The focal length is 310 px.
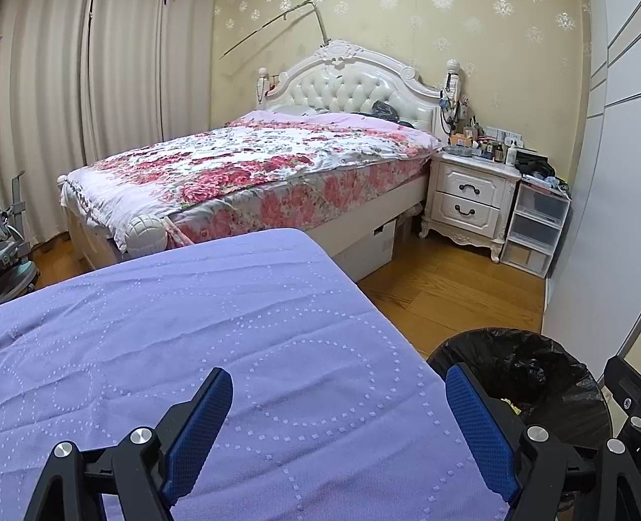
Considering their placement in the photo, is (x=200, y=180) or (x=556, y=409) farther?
(x=200, y=180)

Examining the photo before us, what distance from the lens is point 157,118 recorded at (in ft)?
8.079

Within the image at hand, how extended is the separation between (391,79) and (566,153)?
4.298ft

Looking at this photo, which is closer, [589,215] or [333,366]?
[333,366]

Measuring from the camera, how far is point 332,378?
23.0 centimetres

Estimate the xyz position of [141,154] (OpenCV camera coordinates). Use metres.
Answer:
(-0.994, -0.604, 1.439)

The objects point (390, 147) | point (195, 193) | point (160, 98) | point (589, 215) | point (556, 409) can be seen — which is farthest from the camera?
point (160, 98)

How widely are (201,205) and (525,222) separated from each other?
1664mm

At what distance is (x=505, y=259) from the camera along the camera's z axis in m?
1.638

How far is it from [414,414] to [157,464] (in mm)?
188

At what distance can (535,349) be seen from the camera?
35.3 centimetres

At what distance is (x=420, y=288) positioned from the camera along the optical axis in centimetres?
143.5

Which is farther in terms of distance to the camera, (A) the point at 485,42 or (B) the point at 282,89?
(B) the point at 282,89

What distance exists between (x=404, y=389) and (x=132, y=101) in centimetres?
309.9

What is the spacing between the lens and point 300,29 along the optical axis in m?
2.243

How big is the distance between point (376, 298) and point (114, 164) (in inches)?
56.06

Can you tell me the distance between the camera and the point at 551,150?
1500mm

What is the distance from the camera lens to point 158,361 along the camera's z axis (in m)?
0.243

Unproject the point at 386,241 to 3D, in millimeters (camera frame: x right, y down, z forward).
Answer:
(336, -101, 1551)

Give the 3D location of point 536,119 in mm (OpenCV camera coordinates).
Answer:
(1365, -961, 1495)

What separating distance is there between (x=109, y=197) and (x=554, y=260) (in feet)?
6.913

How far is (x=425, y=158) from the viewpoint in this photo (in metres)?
1.582

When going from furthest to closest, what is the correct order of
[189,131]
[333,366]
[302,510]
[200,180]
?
[189,131] → [200,180] → [333,366] → [302,510]
